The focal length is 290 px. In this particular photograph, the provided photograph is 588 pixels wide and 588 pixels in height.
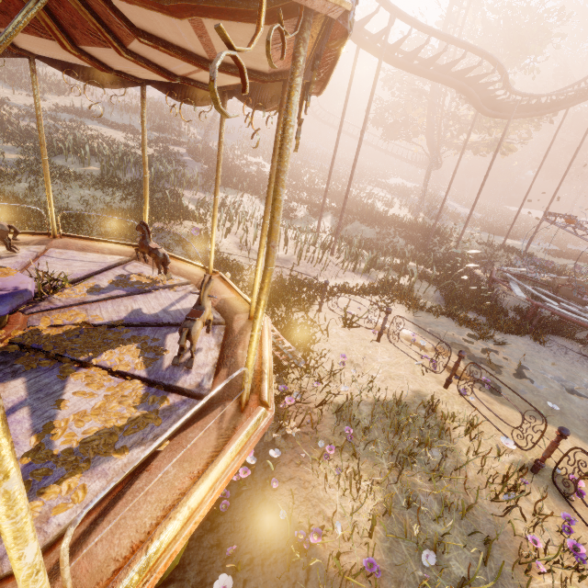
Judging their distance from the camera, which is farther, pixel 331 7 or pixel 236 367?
pixel 236 367

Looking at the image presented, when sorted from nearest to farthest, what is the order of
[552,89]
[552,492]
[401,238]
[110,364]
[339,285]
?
[110,364]
[552,492]
[339,285]
[401,238]
[552,89]

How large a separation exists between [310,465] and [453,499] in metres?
2.12

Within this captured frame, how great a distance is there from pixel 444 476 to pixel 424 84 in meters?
33.1

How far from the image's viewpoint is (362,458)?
15.7 feet

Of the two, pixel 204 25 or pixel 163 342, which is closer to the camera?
pixel 204 25

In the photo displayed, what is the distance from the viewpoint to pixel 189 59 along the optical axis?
3.18 metres

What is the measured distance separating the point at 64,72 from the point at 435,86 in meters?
27.6

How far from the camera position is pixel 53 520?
2.04 metres

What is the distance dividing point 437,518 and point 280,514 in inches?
81.5

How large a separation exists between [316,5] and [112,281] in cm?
537

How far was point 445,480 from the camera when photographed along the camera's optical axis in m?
4.54

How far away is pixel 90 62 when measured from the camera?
4480mm

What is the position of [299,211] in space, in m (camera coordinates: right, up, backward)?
(0.45, 6.14, -21.94)

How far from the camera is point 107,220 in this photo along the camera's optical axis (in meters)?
11.4

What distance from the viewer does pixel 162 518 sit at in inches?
83.4

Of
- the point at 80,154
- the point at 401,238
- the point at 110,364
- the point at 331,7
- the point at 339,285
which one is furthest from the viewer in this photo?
the point at 401,238

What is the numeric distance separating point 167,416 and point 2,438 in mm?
2113

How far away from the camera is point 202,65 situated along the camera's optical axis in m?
3.30

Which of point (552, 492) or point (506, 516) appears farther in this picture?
point (552, 492)

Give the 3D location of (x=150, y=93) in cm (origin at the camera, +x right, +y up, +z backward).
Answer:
(-2106, 2940, -4306)

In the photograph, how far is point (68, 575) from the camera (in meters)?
1.55

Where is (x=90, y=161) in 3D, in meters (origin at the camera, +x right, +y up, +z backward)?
(-12.13, 7.92, -17.53)
